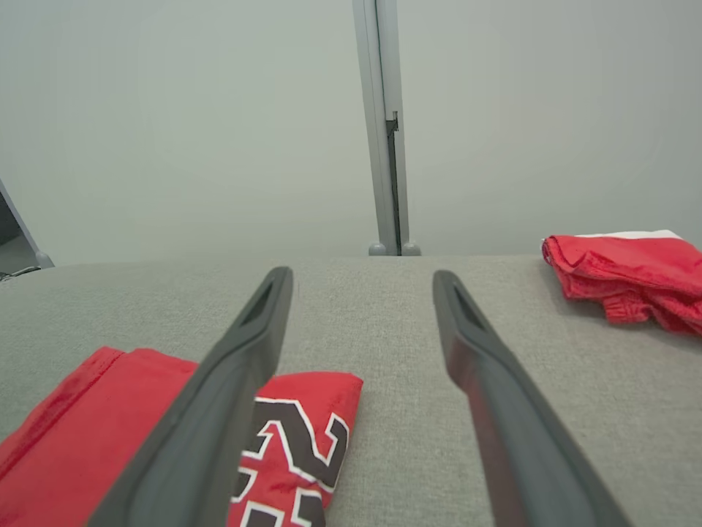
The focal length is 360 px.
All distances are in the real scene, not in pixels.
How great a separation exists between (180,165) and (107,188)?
0.752 feet

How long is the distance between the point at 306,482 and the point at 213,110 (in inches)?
28.48

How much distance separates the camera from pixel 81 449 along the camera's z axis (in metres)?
0.215

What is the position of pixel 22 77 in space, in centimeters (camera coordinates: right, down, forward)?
(-73.0, -41.1, 78.3)

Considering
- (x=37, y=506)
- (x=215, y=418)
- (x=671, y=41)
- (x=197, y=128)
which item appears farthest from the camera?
(x=197, y=128)

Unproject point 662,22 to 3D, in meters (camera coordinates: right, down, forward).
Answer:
(0.460, -0.356, 0.482)

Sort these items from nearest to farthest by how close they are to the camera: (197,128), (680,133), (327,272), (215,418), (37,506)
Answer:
(215,418), (37,506), (327,272), (680,133), (197,128)

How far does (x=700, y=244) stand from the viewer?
0.614 m

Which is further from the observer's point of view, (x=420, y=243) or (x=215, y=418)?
(x=420, y=243)

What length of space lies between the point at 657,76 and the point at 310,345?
0.658m

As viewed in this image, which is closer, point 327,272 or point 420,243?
point 327,272

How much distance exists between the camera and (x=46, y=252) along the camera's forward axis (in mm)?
1046

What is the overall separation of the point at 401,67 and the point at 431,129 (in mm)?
116

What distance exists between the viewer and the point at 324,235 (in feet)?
2.602

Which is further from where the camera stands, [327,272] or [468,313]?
[327,272]

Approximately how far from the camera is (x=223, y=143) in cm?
74.6

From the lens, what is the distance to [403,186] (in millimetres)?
706

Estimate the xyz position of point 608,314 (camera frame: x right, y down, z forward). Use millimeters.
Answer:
(210, 41, 282)

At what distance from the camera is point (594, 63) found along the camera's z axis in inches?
20.84

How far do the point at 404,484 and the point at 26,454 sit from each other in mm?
225

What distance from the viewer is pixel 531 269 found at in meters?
0.393

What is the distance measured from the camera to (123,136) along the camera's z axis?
79.3 cm

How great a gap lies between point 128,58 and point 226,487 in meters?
0.887
